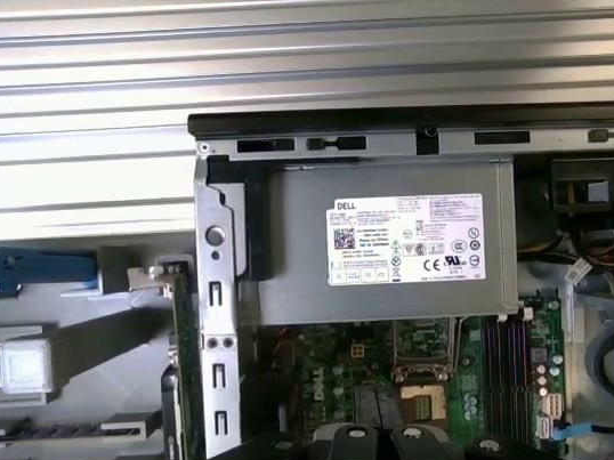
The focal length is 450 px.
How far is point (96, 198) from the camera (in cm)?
37.6
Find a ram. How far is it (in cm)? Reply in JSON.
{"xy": [506, 376], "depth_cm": 36.5}
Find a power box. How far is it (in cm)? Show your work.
Position in the image: (384, 244)
Endpoints: (271, 245), (513, 233)
Size in pixels = √((513 - 271)² + (245 - 233)²) = 242 px
Physical size ≈ 12.1 cm
Distance from the camera = focal length × physical size / size in pixels = 450 × 12.1 / 242 = 22.5 cm
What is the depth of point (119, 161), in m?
0.38
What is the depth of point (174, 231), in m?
0.38
